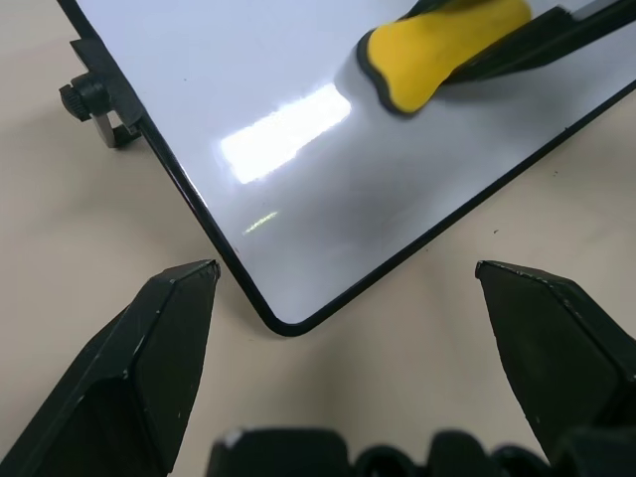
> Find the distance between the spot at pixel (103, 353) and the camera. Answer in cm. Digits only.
6.1
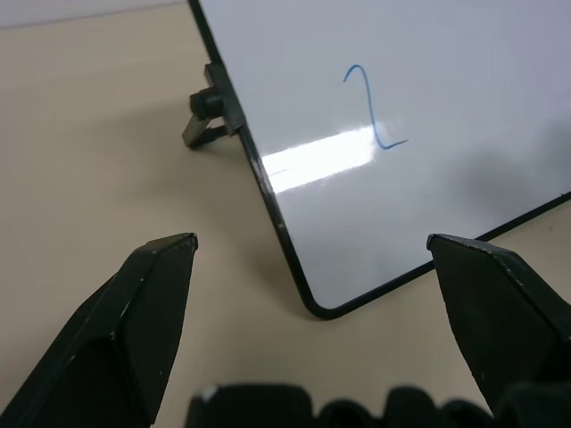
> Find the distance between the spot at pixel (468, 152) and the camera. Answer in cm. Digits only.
19.6
